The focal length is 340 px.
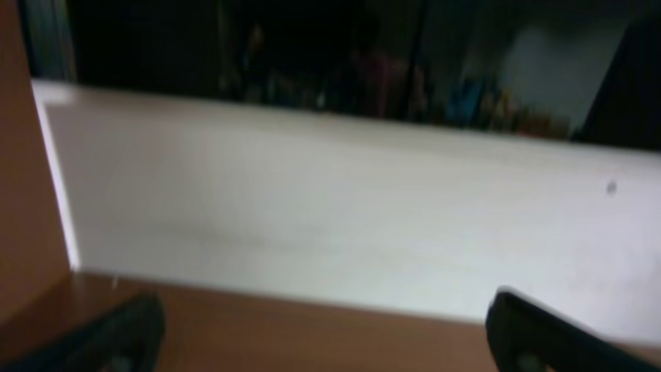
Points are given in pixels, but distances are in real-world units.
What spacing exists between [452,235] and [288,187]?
0.333 meters

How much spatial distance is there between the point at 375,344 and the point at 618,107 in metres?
0.638

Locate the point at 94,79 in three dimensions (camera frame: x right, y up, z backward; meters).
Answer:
(-0.476, 0.216, -0.664)

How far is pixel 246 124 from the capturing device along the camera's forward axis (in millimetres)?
608

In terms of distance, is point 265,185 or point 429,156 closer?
point 429,156

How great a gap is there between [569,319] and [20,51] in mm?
1182

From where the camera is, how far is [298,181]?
0.639 m

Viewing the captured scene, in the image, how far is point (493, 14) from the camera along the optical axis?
1.932 feet

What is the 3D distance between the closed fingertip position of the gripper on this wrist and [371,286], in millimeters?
646

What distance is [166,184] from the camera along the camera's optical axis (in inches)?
25.97

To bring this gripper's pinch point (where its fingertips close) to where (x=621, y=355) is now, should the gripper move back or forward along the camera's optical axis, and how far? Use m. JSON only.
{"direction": "back", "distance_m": 0.036}

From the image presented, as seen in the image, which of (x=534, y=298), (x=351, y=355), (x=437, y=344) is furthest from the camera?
(x=534, y=298)

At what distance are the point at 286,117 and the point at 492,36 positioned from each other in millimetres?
398

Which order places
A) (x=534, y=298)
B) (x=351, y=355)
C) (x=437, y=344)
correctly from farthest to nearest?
1. (x=534, y=298)
2. (x=437, y=344)
3. (x=351, y=355)

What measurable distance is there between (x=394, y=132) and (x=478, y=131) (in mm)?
188

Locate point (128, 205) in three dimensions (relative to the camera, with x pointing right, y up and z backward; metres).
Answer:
(-0.417, -0.037, -0.682)

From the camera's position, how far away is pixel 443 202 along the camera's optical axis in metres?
0.633

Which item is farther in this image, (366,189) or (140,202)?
(140,202)

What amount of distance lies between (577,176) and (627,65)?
0.221 metres

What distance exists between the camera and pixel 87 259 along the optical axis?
73.5 cm

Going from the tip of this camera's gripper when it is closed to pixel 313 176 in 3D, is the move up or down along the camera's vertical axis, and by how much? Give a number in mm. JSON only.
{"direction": "up", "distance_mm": 54}

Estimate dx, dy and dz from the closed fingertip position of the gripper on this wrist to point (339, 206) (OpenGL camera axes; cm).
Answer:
(1.4, -0.4, -55.6)

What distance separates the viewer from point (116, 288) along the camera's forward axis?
684mm

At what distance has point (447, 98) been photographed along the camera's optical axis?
64.0 cm

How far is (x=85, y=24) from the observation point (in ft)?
2.070

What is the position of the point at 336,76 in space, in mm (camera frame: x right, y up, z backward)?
(7, 209, -638)

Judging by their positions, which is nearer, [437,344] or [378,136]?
[378,136]
